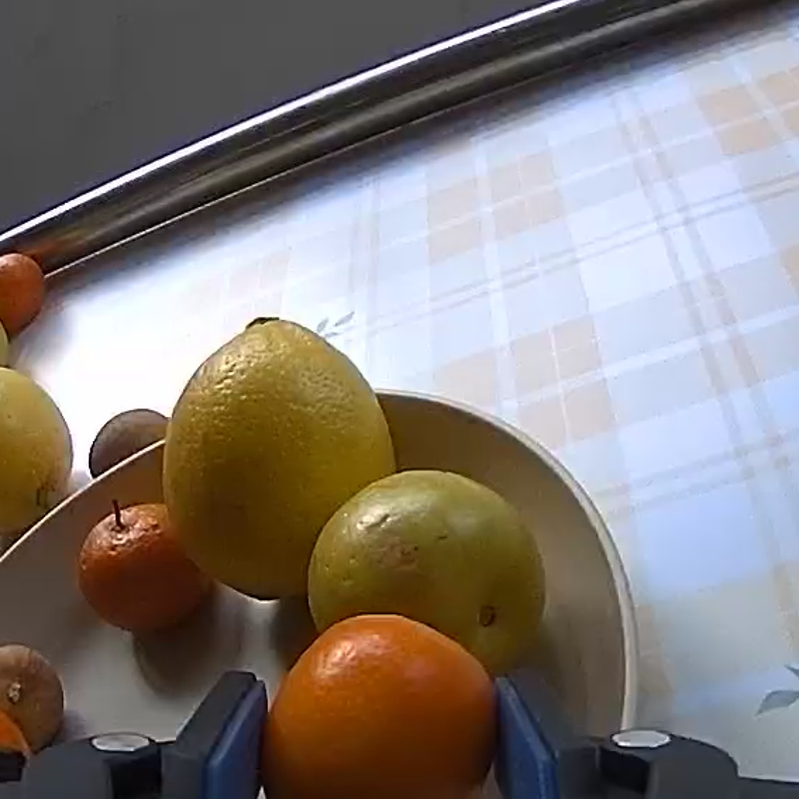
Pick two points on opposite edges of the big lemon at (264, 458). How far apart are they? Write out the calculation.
Real size ≈ 5.8 cm
Endpoints: (192, 557), (342, 354)
Size in pixels = √((342 - 192)² + (557 - 354)²) = 252 px
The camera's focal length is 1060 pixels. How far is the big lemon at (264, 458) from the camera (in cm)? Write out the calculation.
Depth = focal length × real size / size in pixels = 1060 × 5.8 / 252 = 24.4 cm
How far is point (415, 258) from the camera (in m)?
0.357
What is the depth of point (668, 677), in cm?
20.3
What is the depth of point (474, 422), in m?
0.240
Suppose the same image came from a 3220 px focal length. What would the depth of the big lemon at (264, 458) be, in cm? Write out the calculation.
Depth = focal length × real size / size in pixels = 3220 × 5.8 / 252 = 74.1 cm
